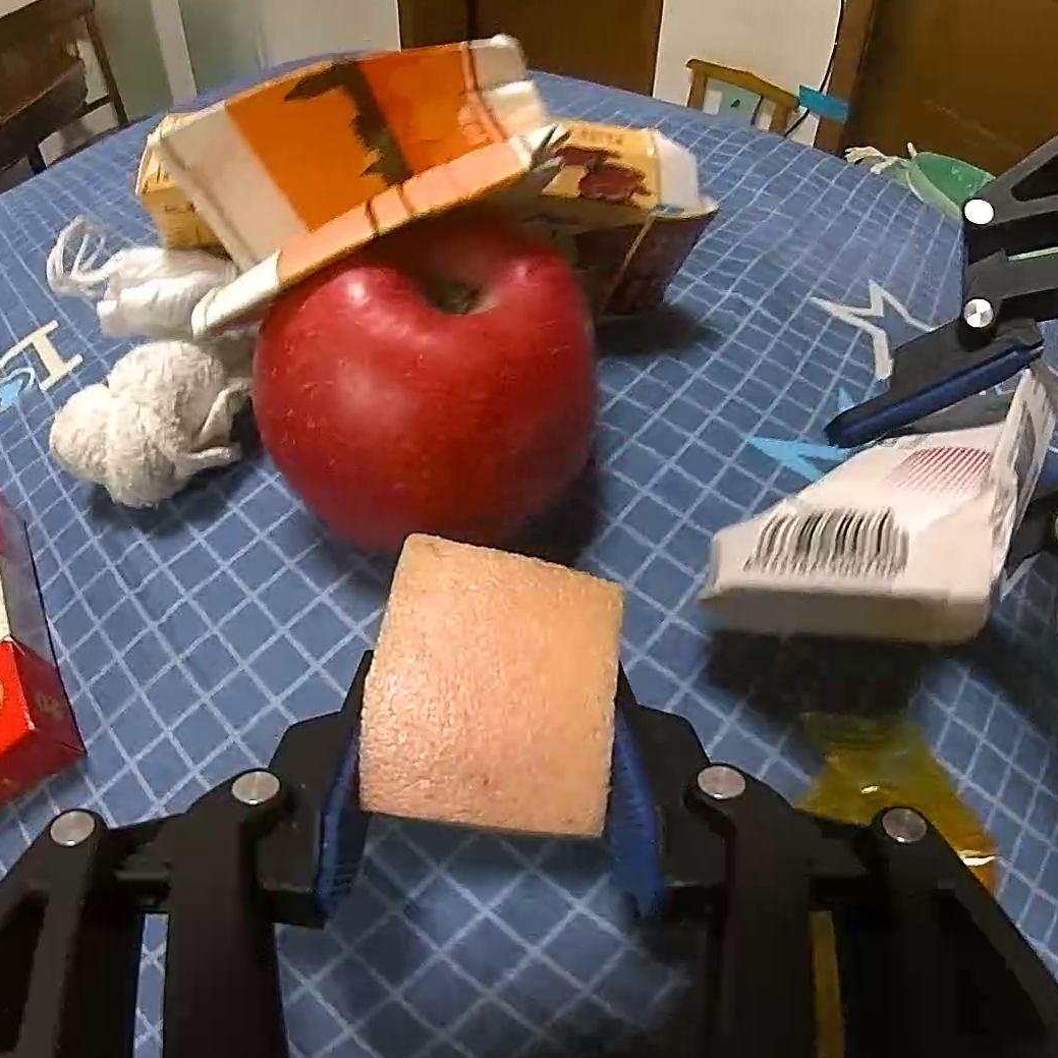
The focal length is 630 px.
> At which pixel can you see a tan sponge, and how far away, in centimetres?
[493, 691], 9.7 cm
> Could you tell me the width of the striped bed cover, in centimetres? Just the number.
not in this picture
